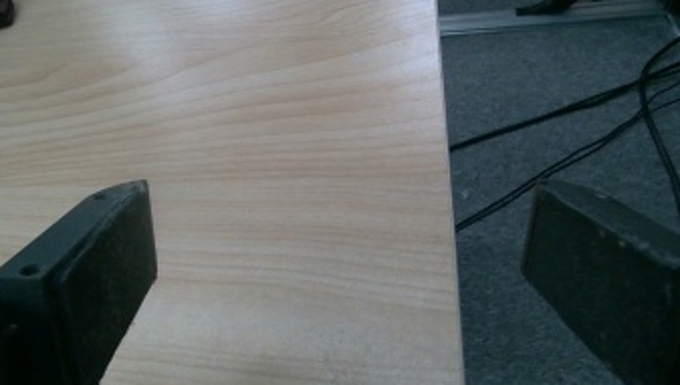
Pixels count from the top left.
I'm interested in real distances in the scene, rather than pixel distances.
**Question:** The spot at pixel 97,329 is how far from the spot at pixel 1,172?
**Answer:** roughly 161 millimetres

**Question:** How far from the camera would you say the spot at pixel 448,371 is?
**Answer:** roughly 113 millimetres

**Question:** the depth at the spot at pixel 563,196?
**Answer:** roughly 87 millimetres

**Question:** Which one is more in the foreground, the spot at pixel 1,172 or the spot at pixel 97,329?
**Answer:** the spot at pixel 97,329

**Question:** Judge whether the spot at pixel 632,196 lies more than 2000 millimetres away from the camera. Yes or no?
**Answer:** no

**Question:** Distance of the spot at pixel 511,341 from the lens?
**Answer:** roughly 755 millimetres

